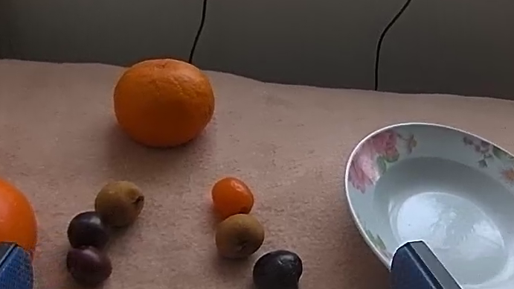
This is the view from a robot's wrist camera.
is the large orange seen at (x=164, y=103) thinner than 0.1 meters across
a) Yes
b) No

a)

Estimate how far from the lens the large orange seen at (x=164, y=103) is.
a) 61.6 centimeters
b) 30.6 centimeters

b)

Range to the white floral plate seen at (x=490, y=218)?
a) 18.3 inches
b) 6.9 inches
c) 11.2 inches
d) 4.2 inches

c)

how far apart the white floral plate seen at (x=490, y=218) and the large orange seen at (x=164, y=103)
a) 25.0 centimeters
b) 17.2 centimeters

a)

